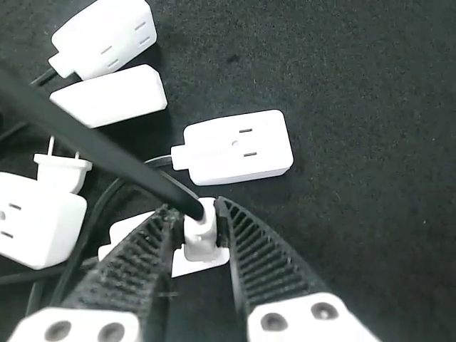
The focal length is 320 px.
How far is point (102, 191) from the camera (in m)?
0.16
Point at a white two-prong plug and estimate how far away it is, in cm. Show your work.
Pixel: (62, 174)
Edge pixels: (37, 154), (83, 182)
Apparent size = √((83 - 37)² + (182 - 154)²) = 54 px
Real size ≈ 2.5 cm
Depth = focal length · real size / apparent size = 320 · 2.5 / 54 = 14.8 cm
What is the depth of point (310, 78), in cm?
18.3
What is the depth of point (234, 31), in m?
0.19
